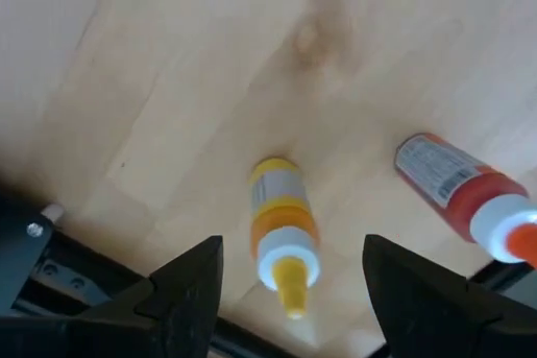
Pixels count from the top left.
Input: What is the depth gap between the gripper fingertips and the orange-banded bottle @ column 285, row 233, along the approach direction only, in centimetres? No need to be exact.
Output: 4 centimetres or so.
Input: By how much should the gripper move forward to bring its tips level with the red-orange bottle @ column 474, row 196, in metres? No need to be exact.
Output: Close to 0.05 metres.
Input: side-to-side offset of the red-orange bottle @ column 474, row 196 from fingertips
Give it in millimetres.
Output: My estimate is 91 millimetres to the right.
